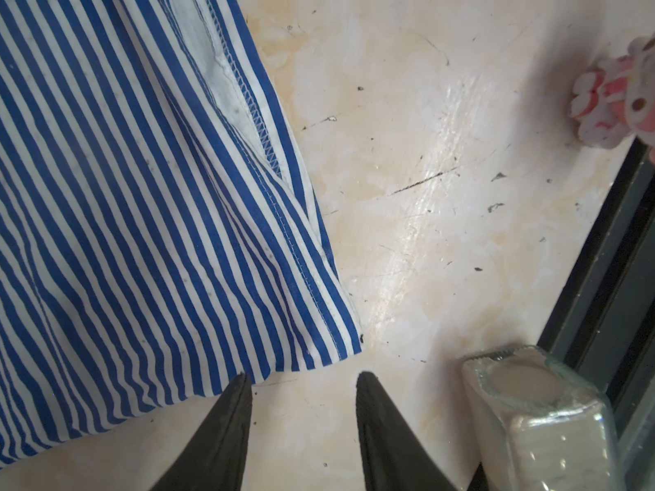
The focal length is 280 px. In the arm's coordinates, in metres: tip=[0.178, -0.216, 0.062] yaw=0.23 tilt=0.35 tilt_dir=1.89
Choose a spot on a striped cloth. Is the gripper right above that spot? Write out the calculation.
Striped cloth: pixel (120, 269)
Where the gripper would land: (301, 327)
Offset right in the image: about -0.096 m
Offset up in the image: about 0.028 m
Image right, in the arm's axes = (cos(yaw), sin(yaw)) = (cos(0.23), sin(0.23)) = (0.974, 0.228)
Image up, in the arm's axes = (-sin(yaw), cos(yaw)) = (-0.228, 0.974)
Move = offset right * image right + offset up * image up = -0.096 * (0.974, 0.228) + 0.028 * (-0.228, 0.974) = (-0.100, 0.005) m
Target = tip + move = (0.178, -0.216) + (-0.100, 0.005) = (0.078, -0.211) m
Distance to move = sqrt((-0.100)^2 + 0.005^2) = 0.100 m
Lined up (within 0.02 m)? 0.100 >= 0.02, so no
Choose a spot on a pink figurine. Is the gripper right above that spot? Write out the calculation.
Pink figurine: pixel (621, 91)
Where the gripper would land: (301, 327)
Offset right in the image: about 0.134 m
Offset up in the image: about 0.104 m
Image right, in the arm's axes = (cos(yaw), sin(yaw)) = (cos(0.23), sin(0.23)) = (0.974, 0.228)
Image up, in the arm's axes = (-sin(yaw), cos(yaw)) = (-0.228, 0.974)
Move = offset right * image right + offset up * image up = 0.134 * (0.974, 0.228) + 0.104 * (-0.228, 0.974) = (0.107, 0.132) m
Target = tip + move = (0.178, -0.216) + (0.107, 0.132) = (0.285, -0.084) m
Distance to move = sqrt(0.107^2 + 0.132^2) = 0.170 m
Lined up (within 0.02 m)? 0.170 >= 0.02, so no
